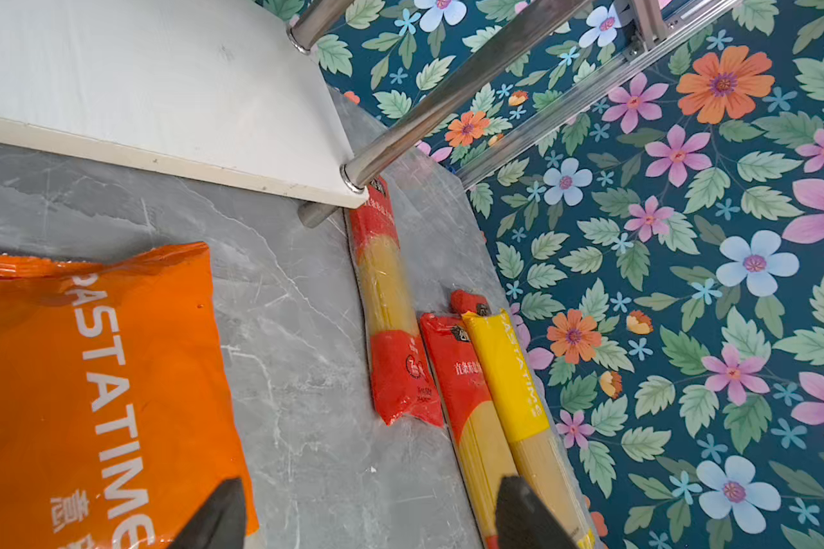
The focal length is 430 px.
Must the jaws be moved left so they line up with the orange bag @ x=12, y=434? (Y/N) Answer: Y
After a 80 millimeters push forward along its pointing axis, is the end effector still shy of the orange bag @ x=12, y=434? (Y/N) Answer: N
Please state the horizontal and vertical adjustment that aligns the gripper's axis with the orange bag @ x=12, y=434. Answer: 130 millimeters left and 36 millimeters down
